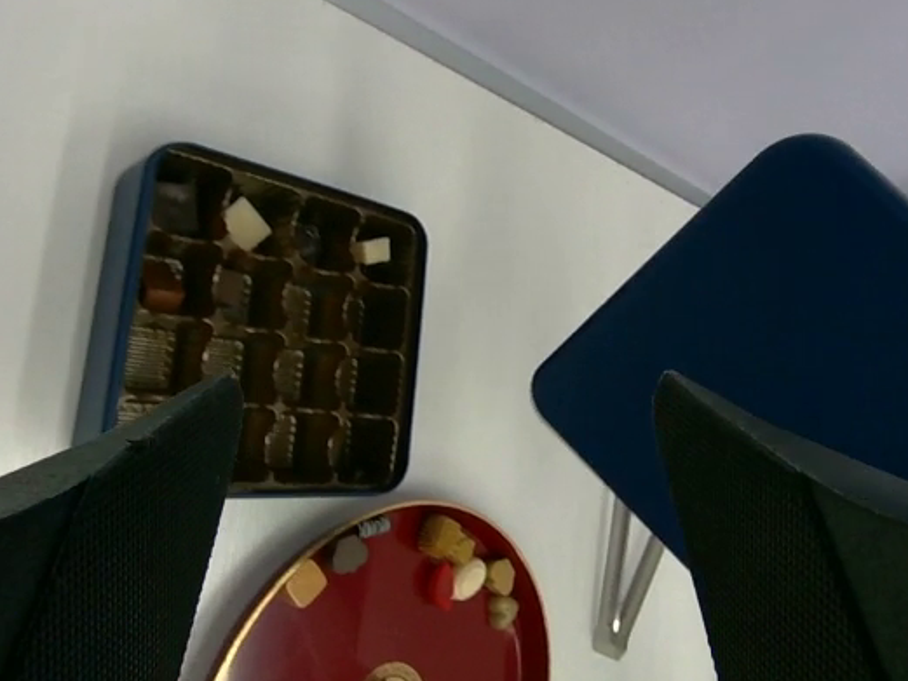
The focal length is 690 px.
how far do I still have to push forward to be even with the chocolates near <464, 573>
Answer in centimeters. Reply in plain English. Along the tool axis, the chocolates near <464, 573> sits beyond the tool tip by 9.5cm.
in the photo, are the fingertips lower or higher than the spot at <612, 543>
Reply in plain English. The fingertips are higher in the photo.
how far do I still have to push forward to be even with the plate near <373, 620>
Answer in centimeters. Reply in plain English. Along the tool axis, the plate near <373, 620> sits beyond the tool tip by 5.5cm.
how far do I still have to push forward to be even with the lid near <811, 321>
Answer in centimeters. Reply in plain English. Along the tool axis, the lid near <811, 321> sits beyond the tool tip by 7.6cm.
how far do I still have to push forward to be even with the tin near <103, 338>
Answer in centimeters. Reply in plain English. Along the tool axis, the tin near <103, 338> sits beyond the tool tip by 12.9cm.
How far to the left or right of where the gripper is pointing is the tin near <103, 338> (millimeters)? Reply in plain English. Taken left-right from the claw, the tin near <103, 338> is located 177mm to the left.
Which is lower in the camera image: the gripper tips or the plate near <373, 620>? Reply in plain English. In the camera image, the plate near <373, 620> appears lower than the gripper tips.
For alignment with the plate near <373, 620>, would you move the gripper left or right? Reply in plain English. The plate near <373, 620> lies to the gripper's left.
